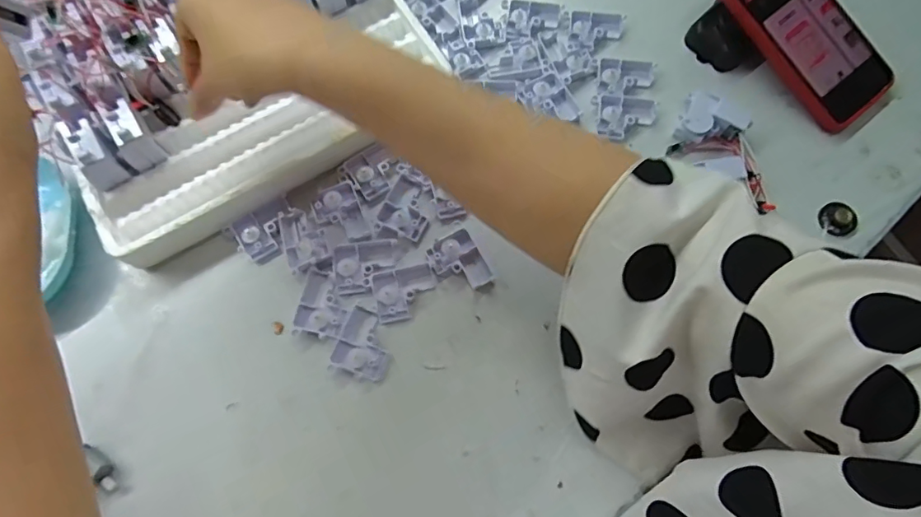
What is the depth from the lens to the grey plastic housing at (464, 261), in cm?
37.5
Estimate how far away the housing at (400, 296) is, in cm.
36.7
